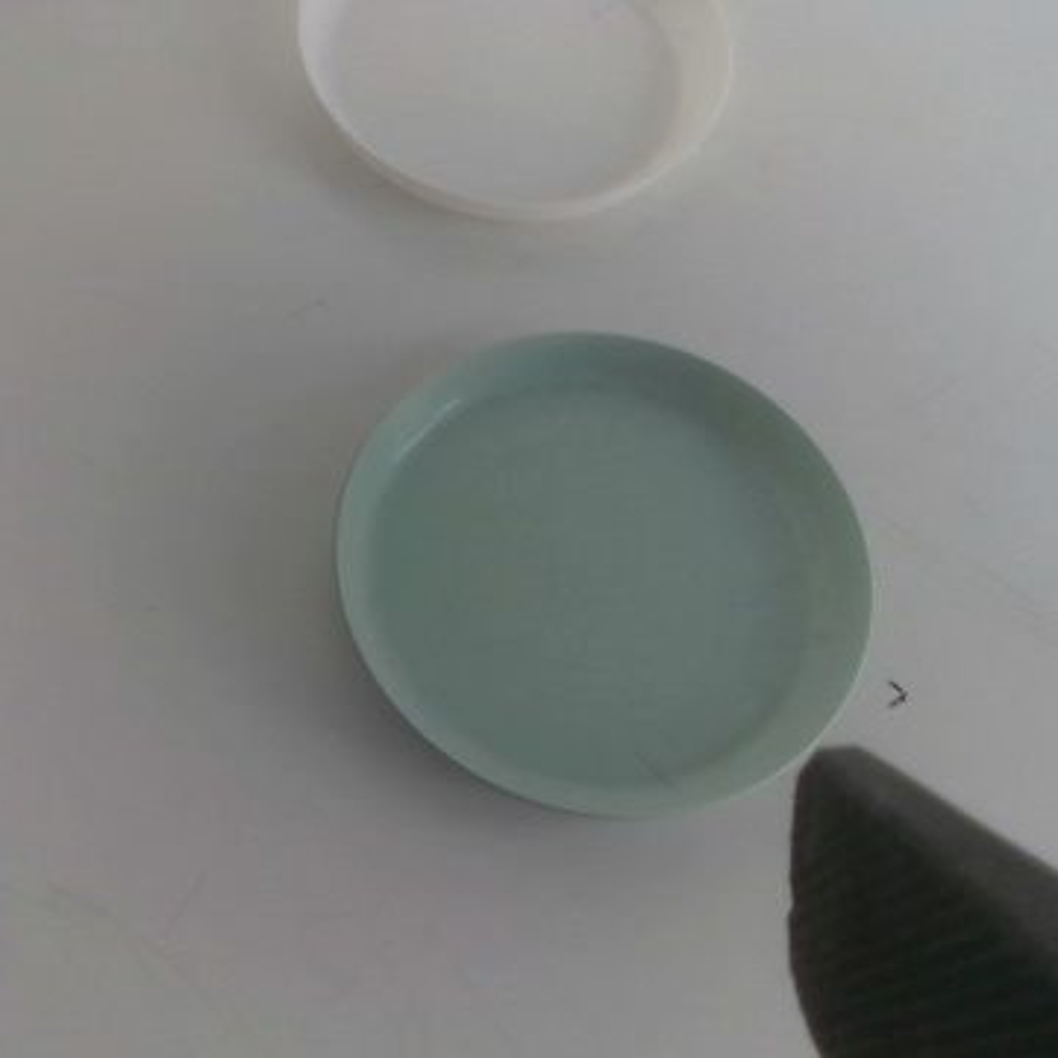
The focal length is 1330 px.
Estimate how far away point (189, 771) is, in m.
0.448
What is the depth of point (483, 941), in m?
0.426
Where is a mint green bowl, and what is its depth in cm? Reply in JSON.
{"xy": [603, 556], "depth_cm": 48.9}
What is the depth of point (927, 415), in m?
0.534
